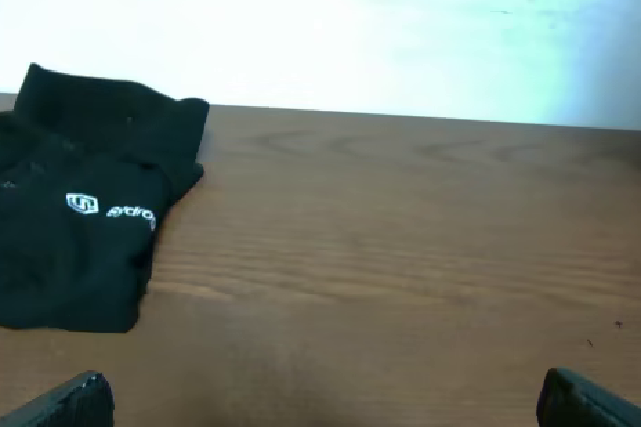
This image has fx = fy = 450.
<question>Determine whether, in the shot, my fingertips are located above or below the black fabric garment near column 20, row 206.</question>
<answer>below</answer>
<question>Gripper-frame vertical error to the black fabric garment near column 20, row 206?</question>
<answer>down: 2.1 inches</answer>
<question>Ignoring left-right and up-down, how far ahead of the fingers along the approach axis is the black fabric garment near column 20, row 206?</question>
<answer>9.0 inches</answer>
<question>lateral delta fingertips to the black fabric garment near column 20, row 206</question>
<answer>left: 8.5 inches</answer>
